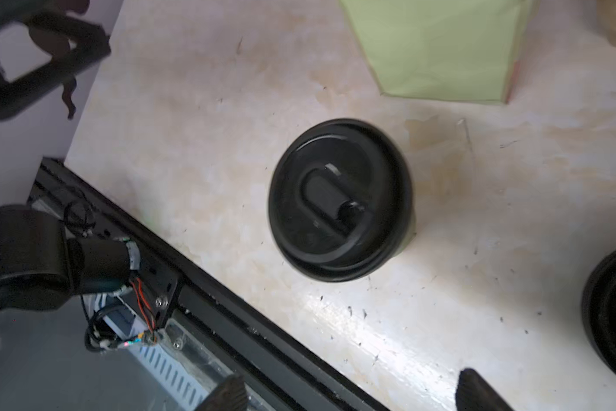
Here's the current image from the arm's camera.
Quick one: down or up in the image to get the gripper clear of the pale green paper bag near (437,26)? Down.
Seen in this image, does the gripper lie right or left of the pale green paper bag near (437,26)? Left.
